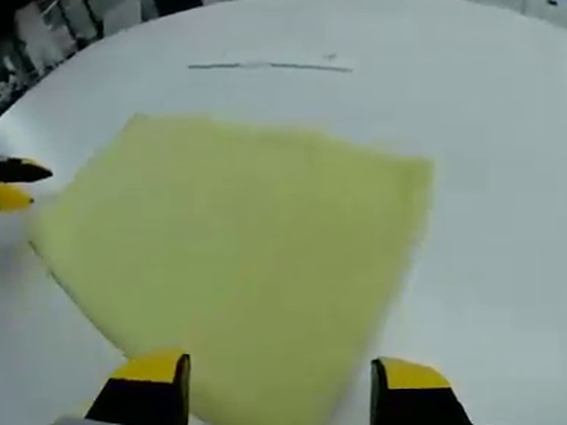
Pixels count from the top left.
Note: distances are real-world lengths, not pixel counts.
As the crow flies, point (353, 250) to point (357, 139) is 4.4in.
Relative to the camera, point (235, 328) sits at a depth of 6.5in.
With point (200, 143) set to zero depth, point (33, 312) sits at -3.8in.
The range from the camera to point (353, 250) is 7.2in.
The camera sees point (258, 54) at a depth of 17.3in.
